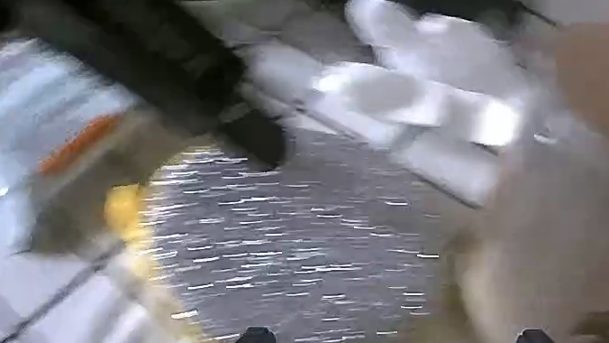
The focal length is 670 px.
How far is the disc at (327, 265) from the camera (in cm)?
22.8
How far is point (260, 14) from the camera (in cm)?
33.9
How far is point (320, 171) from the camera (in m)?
0.234
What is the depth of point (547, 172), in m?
0.176
